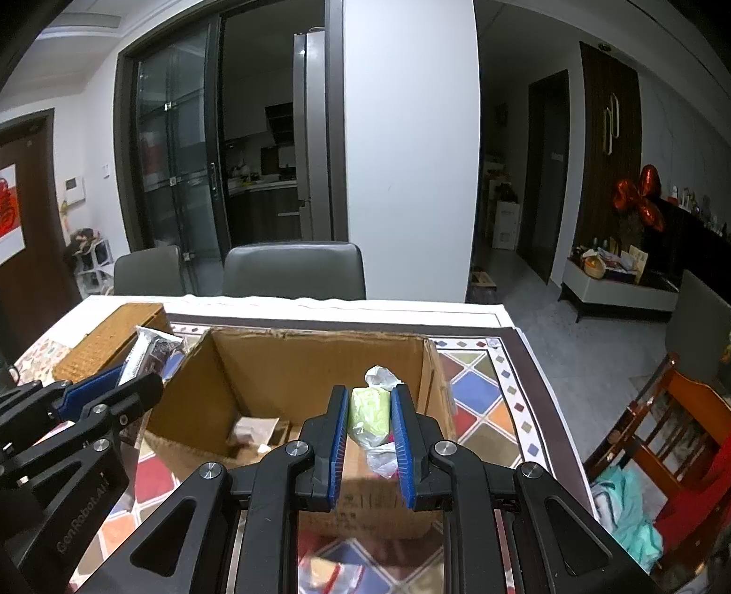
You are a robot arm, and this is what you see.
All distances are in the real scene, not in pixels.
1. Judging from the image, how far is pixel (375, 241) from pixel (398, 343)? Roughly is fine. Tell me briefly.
The straight-line distance between pixel (375, 241) and pixel (398, 343) is 1.13 meters.
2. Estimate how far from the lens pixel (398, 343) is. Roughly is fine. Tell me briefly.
Measured from the camera, pixel (398, 343) is 0.26 meters away.
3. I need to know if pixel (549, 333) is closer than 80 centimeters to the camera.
Nope
